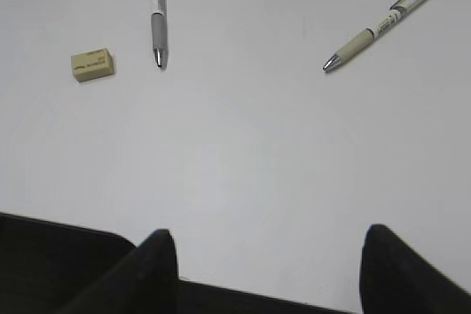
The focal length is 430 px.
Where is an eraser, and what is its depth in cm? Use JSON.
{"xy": [92, 64], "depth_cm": 37.8}
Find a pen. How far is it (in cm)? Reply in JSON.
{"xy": [385, 22], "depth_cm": 38.4}
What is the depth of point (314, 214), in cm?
33.0
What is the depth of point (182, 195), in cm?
34.0
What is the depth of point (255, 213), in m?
0.332
